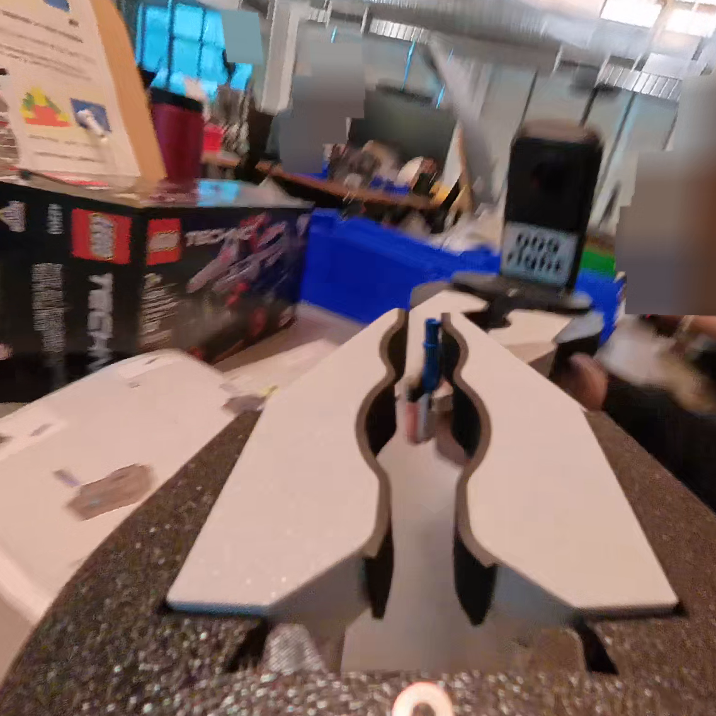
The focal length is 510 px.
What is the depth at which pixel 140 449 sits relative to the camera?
11.85 inches

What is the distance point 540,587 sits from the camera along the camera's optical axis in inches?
2.44

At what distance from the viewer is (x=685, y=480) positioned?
12.70 inches

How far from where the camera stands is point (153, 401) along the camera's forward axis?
0.335 meters

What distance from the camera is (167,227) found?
365mm

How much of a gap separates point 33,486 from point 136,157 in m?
0.337

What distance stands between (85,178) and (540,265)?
317 mm

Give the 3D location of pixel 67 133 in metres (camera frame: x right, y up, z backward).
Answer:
(-0.227, 0.179, -0.453)

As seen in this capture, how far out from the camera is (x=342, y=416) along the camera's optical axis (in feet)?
0.316

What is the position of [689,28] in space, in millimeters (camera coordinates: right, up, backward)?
(3035, 2974, -4273)

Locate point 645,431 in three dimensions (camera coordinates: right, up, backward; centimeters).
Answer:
(19.8, -5.1, -31.9)

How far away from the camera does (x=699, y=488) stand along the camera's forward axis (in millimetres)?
323

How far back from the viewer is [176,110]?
597 mm

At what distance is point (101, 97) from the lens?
48.6 cm
